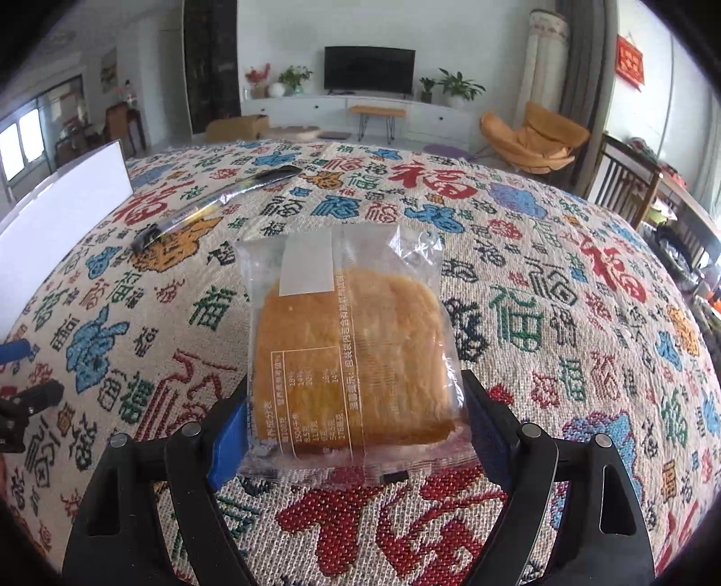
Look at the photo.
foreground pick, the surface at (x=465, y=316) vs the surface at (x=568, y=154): the surface at (x=465, y=316)
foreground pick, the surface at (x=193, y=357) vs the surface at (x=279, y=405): the surface at (x=279, y=405)
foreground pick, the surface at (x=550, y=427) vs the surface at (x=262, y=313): the surface at (x=262, y=313)
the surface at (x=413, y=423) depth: 79 mm
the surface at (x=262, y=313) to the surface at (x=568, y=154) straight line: 2002 mm
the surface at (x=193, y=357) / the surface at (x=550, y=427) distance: 215 mm
